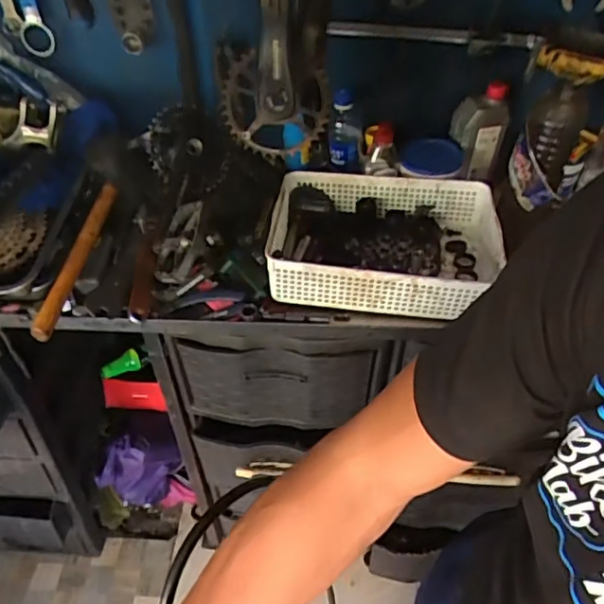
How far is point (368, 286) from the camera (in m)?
0.825
